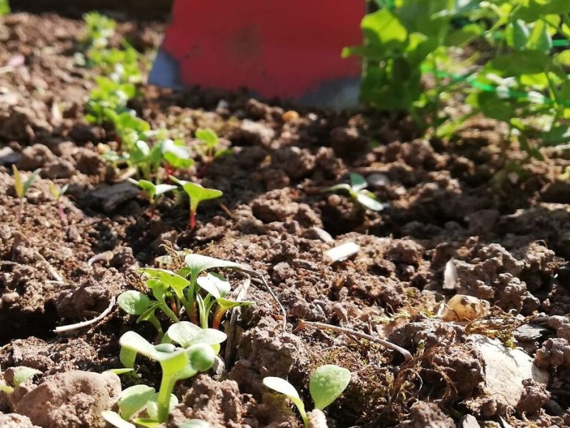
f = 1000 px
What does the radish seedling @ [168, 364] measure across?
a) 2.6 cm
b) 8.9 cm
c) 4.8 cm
a

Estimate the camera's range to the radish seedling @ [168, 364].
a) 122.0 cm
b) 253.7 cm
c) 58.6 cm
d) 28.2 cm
d

